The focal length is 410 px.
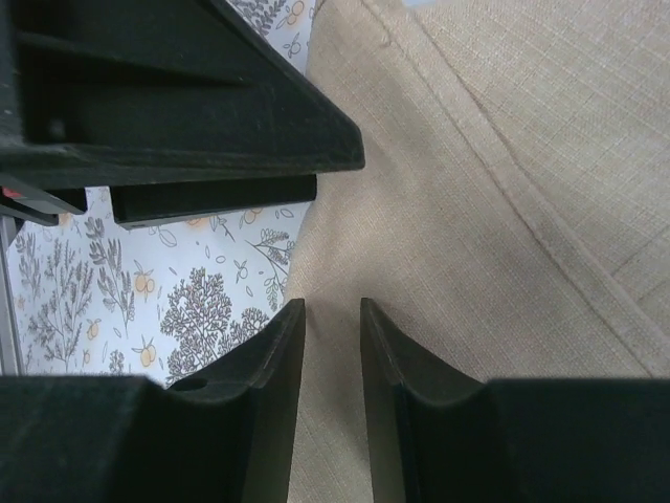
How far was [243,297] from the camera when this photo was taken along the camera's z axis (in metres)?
0.21

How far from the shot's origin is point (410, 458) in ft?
0.19

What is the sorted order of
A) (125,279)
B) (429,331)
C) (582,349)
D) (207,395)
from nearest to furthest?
1. (207,395)
2. (582,349)
3. (429,331)
4. (125,279)

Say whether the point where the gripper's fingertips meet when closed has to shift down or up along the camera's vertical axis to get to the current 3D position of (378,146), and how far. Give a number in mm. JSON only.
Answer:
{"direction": "up", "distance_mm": 61}

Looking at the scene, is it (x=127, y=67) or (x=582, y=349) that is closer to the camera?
(x=127, y=67)

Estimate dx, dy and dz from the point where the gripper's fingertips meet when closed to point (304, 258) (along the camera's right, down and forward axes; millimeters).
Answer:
(-12, -18, 25)

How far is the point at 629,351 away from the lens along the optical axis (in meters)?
0.12

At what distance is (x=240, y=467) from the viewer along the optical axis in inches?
2.36

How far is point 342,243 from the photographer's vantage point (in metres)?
0.16

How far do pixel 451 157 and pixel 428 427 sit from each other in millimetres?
114

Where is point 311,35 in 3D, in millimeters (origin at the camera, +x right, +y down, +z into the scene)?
(-10, -93, 173)

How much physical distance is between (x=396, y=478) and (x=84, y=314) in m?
0.30

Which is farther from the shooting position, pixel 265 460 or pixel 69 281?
pixel 69 281

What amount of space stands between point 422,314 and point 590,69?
9.3 centimetres

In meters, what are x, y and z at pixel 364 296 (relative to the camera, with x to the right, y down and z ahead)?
(0.011, 0.015, 0.159)

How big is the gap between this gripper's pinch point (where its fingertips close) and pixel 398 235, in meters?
0.04

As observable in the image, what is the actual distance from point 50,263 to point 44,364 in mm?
82

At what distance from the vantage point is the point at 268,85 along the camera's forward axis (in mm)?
104

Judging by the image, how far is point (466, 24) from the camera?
0.14 meters

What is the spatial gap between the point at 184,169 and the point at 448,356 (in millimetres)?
101

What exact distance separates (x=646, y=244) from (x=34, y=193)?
0.16 m

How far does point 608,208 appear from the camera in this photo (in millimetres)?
123

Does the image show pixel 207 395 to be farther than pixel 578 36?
No

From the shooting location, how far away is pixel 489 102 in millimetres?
139

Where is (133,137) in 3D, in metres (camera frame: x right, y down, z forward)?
(-0.046, -0.027, 0.092)

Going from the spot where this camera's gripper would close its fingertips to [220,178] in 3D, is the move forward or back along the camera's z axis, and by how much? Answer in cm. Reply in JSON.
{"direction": "back", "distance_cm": 4.9}

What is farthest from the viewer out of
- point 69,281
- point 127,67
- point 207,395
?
point 69,281
